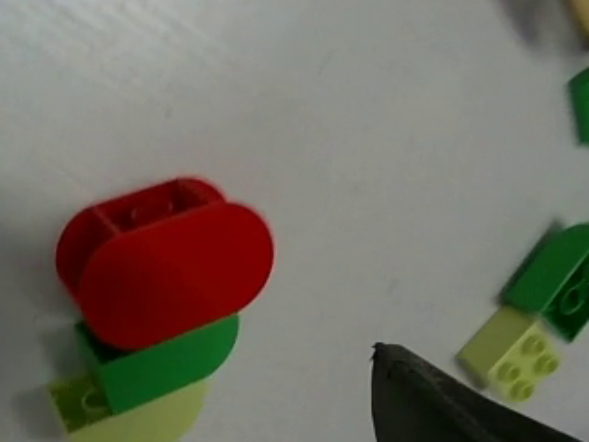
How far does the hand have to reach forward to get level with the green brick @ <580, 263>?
Approx. 0.113 meters.

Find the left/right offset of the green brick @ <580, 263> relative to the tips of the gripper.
0.166 meters right.

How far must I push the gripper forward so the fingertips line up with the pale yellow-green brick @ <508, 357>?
Approx. 0.089 meters.

